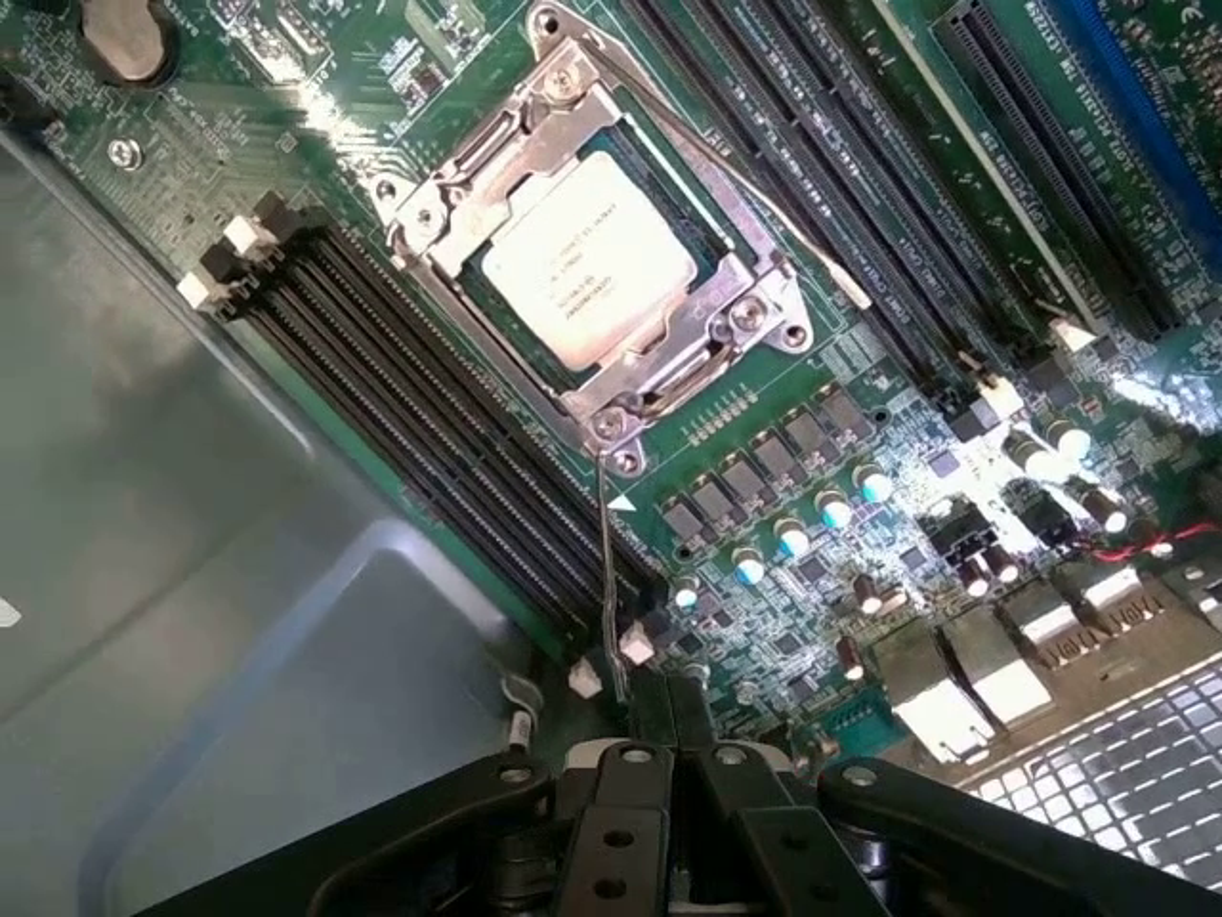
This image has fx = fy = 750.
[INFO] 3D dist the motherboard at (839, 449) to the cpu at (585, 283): 0.082 m
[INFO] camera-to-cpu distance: 0.187 m
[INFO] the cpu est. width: 0.043 m
